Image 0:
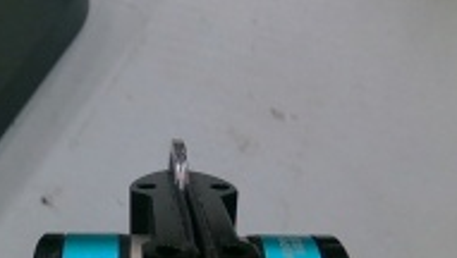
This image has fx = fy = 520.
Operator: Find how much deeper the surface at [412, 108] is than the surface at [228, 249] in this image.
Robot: 264 mm
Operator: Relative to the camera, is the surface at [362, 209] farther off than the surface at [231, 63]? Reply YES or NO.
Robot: NO
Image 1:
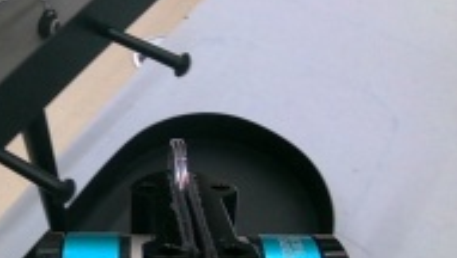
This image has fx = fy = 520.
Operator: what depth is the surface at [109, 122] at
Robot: 400 mm
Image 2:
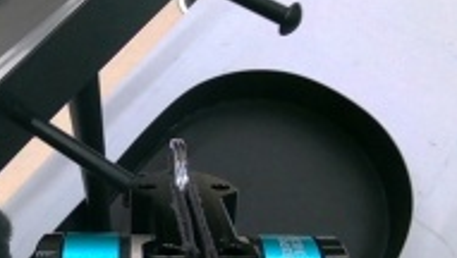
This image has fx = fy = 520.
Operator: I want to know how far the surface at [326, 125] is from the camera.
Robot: 353 mm
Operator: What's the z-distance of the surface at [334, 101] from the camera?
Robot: 339 mm
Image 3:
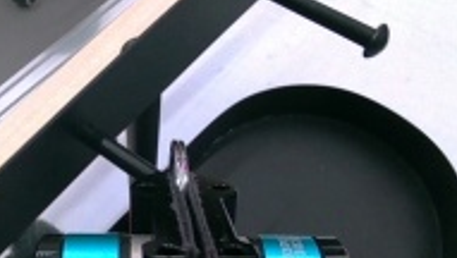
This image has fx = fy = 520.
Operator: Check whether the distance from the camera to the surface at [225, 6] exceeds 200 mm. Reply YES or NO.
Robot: NO
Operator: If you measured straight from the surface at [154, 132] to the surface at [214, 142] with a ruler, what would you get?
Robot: 147 mm
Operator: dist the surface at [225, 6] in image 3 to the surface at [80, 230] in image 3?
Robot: 201 mm
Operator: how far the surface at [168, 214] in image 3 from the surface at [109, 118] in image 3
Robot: 43 mm
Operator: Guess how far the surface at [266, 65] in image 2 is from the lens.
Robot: 379 mm
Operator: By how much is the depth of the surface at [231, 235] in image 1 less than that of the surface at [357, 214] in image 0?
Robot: 201 mm
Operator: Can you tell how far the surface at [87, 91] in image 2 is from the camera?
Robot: 171 mm
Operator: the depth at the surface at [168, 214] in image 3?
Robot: 95 mm
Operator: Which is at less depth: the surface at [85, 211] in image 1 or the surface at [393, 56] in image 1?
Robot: the surface at [85, 211] in image 1
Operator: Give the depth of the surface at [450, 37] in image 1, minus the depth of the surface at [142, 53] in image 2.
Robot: 132 mm
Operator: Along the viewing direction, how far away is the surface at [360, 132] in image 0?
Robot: 325 mm
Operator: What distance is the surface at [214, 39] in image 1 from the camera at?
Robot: 472 mm
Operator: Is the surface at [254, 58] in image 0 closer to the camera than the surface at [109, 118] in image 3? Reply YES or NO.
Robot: NO
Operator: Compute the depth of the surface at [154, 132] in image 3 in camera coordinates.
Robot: 181 mm
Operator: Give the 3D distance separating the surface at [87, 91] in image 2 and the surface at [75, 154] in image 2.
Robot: 61 mm
